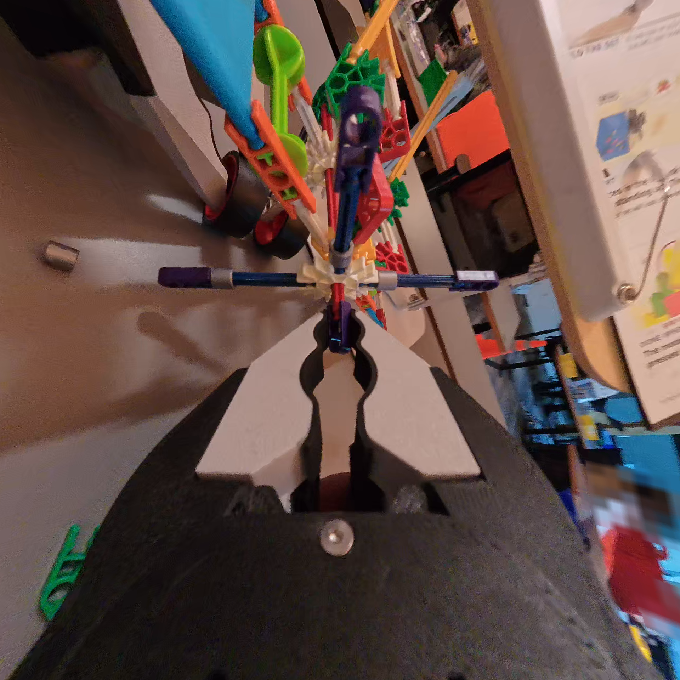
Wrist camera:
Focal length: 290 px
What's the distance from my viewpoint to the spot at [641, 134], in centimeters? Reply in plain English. The range from the camera to the spot at [641, 134] is 17.6 centimeters.
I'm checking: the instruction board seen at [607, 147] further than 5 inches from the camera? Yes
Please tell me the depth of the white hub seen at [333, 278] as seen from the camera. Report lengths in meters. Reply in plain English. The white hub seen at [333, 278] sits 0.128 meters from the camera.
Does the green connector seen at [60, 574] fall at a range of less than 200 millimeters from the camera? Yes
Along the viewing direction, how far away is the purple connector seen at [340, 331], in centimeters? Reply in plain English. The purple connector seen at [340, 331] sits 12.9 centimeters from the camera.
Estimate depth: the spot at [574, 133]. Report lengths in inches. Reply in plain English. The camera sees the spot at [574, 133] at a depth of 5.9 inches.
